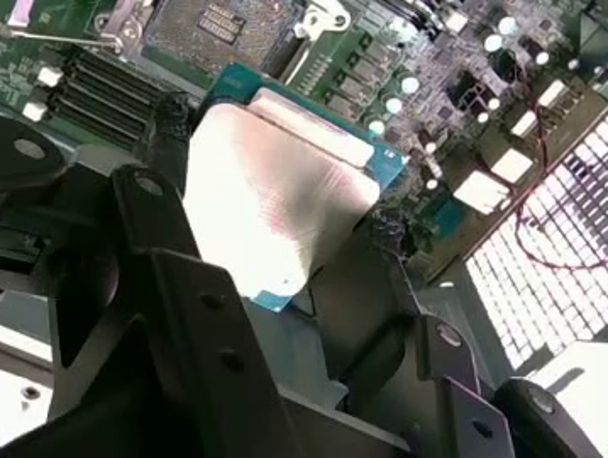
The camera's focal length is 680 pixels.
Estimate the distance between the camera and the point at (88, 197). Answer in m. 0.106 meters
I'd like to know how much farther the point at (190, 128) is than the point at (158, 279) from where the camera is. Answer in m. 0.055 meters
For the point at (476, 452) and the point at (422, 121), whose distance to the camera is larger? The point at (422, 121)
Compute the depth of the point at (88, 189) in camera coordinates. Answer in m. 0.108 meters
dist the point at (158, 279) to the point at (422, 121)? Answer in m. 0.284 meters
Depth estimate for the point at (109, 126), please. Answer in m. 0.331 meters
